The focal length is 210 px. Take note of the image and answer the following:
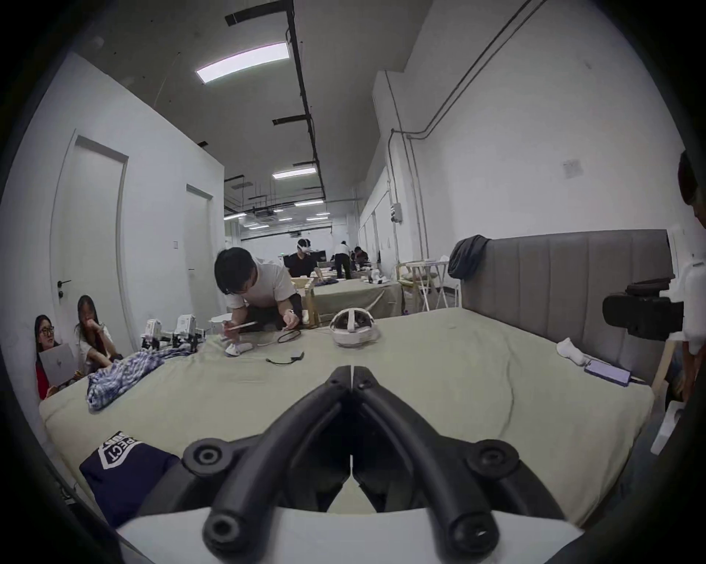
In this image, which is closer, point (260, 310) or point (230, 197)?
point (260, 310)

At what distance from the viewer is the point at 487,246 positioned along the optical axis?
0.848 meters

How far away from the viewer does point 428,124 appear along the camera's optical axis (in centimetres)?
314.5

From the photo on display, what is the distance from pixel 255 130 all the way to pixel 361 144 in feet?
11.552

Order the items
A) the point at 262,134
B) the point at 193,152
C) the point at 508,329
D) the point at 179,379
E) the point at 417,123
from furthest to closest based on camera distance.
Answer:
the point at 262,134 → the point at 417,123 → the point at 193,152 → the point at 508,329 → the point at 179,379

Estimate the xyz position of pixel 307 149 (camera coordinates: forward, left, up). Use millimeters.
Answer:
(6225, 1577, 4647)

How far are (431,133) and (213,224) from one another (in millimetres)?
4394

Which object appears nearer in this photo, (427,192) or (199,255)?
(199,255)

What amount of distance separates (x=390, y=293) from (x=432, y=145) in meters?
3.165

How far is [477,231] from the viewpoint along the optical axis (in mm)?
2662

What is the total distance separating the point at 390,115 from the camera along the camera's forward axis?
138.63 inches

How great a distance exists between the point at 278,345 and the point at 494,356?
85.5cm

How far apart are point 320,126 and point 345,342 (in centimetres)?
664.0

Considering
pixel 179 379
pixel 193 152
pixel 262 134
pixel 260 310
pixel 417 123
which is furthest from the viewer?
pixel 262 134

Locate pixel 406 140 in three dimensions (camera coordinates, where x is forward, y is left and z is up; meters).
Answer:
(3.574, -1.097, 2.917)

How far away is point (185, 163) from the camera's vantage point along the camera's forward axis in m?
2.113

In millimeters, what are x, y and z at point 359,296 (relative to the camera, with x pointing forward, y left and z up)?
(2191, -60, -149)

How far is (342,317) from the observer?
1.004m

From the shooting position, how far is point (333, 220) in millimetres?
7527

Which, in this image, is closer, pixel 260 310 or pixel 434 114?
pixel 260 310

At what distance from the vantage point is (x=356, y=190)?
7661mm

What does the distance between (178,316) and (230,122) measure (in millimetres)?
5343

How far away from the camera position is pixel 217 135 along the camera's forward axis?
430.0 cm
